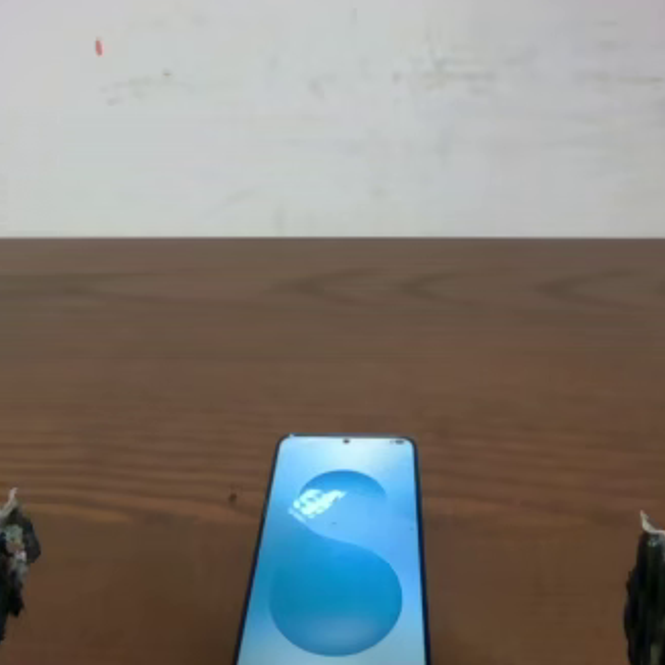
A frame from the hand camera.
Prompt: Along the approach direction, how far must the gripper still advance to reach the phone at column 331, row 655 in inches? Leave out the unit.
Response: 4.1

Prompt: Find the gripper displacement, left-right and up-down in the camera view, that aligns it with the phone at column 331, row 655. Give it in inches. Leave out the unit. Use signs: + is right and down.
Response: 0.1, 5.8

